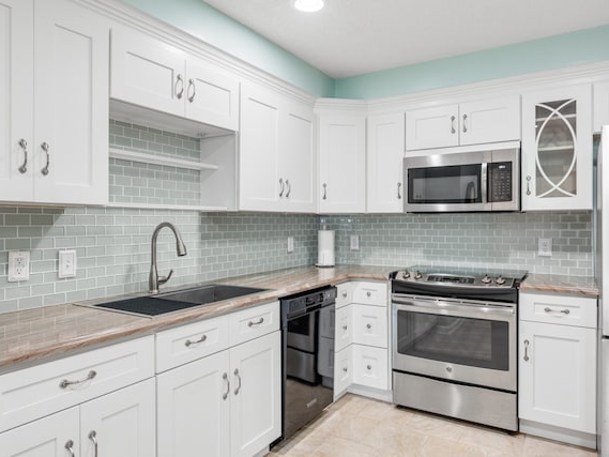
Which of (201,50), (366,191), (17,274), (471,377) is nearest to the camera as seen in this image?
(17,274)

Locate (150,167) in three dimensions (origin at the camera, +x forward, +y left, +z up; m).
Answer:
(2.41, 0.86, 0.34)

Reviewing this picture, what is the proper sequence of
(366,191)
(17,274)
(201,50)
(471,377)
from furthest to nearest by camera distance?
(366,191) > (471,377) > (201,50) > (17,274)

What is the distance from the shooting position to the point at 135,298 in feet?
7.14

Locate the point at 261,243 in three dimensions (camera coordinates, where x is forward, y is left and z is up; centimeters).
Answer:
(329, 32, -11)

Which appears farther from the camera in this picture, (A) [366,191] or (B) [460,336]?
(A) [366,191]

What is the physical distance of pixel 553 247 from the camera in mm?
3114

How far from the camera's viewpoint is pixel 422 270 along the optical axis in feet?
11.3

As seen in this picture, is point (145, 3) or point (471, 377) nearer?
point (145, 3)

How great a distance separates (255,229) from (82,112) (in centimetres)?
163

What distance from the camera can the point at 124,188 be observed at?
7.45 ft

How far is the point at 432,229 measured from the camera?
3.57m

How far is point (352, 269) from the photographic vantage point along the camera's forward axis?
11.6 feet

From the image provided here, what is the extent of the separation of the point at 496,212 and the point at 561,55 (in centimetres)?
113

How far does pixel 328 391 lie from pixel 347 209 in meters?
1.37

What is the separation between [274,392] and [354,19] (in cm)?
226

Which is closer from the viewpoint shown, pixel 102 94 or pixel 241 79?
pixel 102 94

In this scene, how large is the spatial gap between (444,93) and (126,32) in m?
2.20

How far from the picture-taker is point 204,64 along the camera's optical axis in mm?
2368

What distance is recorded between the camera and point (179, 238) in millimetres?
2260

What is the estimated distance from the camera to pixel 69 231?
2005 mm

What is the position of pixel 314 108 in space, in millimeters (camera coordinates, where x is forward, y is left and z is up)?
(3411, -74, 936)

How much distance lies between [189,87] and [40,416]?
64.1 inches
